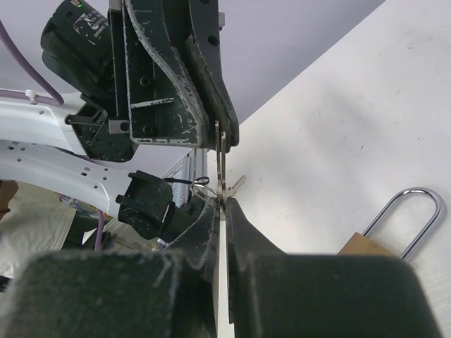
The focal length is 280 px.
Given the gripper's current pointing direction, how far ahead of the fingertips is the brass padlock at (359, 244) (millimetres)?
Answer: Approximately 28 mm.
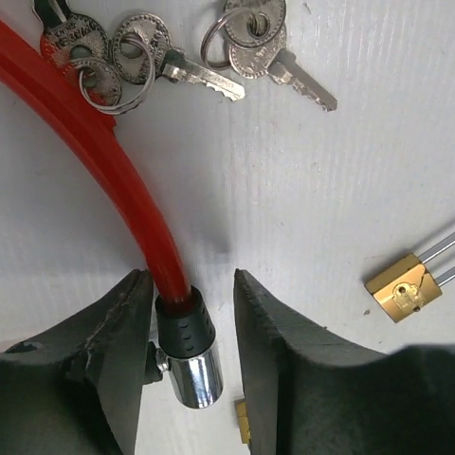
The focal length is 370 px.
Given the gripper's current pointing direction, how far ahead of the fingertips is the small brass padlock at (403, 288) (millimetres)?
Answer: Approximately 6 mm.
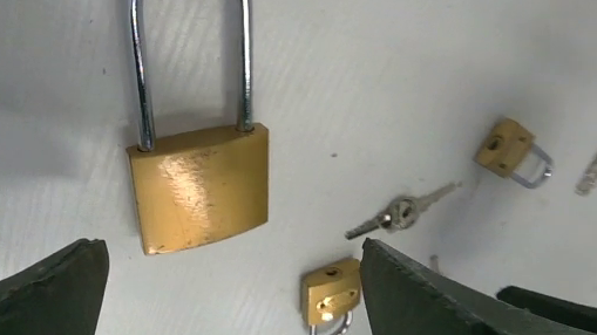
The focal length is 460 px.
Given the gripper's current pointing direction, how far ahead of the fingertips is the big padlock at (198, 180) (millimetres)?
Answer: Approximately 34 mm.
